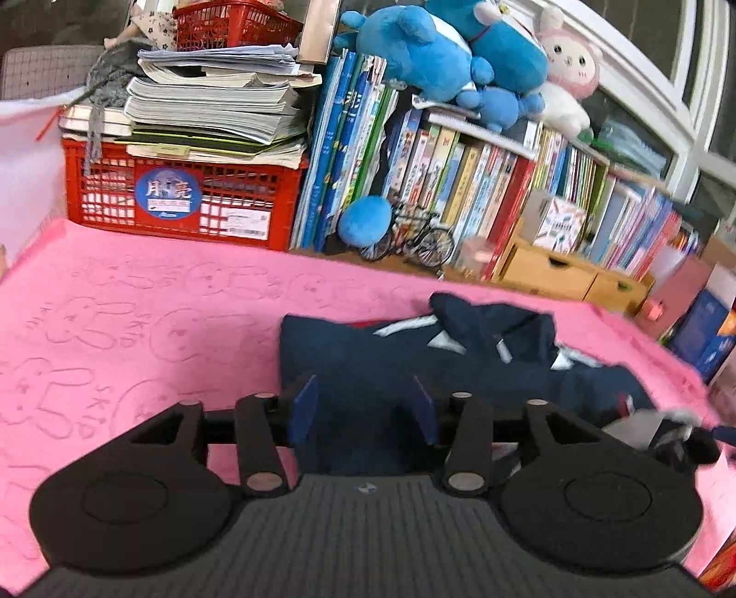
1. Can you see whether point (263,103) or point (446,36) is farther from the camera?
The farther one is point (446,36).
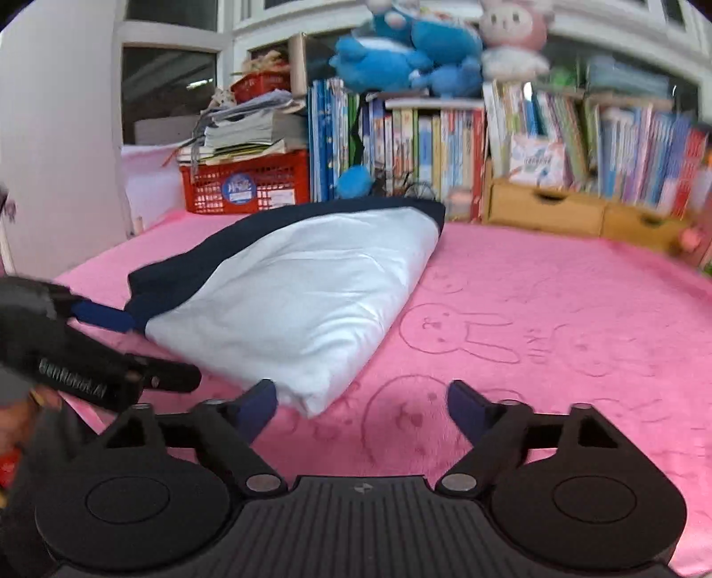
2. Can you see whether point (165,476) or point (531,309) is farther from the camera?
The farther one is point (531,309).
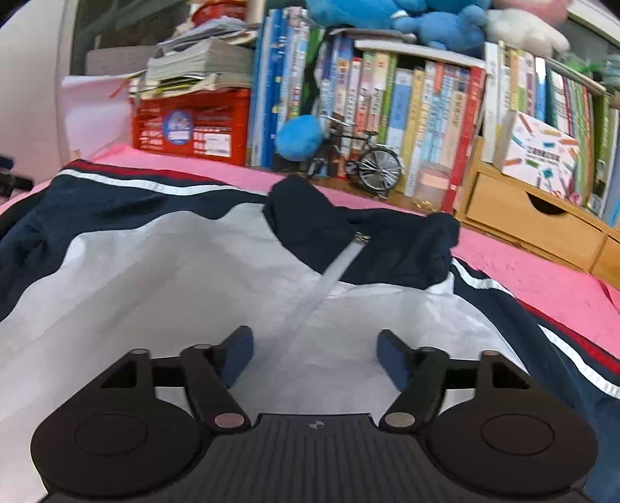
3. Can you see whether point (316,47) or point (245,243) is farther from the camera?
The farther one is point (316,47).
